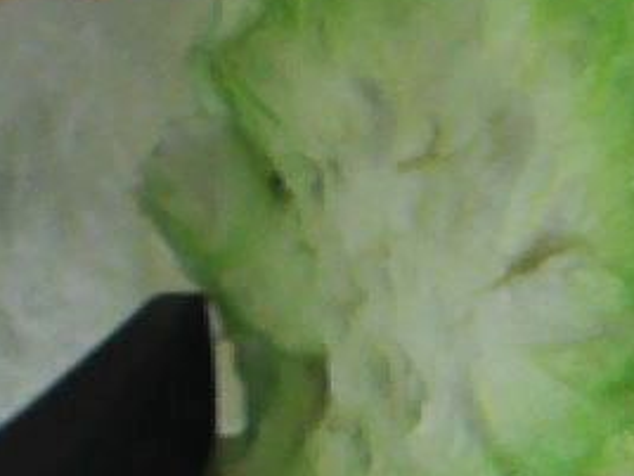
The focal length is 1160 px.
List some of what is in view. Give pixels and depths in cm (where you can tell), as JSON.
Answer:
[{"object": "lettuce", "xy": [450, 306]}, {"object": "bread", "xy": [1, 235], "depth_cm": 15.0}]

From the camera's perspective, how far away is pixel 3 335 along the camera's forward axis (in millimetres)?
153

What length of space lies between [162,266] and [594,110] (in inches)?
2.56

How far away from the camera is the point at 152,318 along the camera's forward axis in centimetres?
11.3

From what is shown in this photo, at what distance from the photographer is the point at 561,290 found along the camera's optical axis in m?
0.168

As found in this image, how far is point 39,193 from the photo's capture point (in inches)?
5.87

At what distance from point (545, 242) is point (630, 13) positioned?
0.121ft

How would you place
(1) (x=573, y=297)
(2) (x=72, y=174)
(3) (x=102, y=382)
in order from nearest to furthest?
(3) (x=102, y=382), (2) (x=72, y=174), (1) (x=573, y=297)

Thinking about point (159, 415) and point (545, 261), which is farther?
point (545, 261)

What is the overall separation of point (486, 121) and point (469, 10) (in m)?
0.016

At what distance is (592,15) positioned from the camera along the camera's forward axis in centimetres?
16.7

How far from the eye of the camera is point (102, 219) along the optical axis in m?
0.151

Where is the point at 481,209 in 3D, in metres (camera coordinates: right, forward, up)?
(0.023, 0.161, 0.004)

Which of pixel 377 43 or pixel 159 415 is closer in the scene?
pixel 159 415

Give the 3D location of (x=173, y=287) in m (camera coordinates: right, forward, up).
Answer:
(-0.018, 0.153, -0.006)

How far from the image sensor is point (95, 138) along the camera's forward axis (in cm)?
14.9

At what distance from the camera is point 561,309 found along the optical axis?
0.555 feet

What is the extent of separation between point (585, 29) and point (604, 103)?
11 millimetres
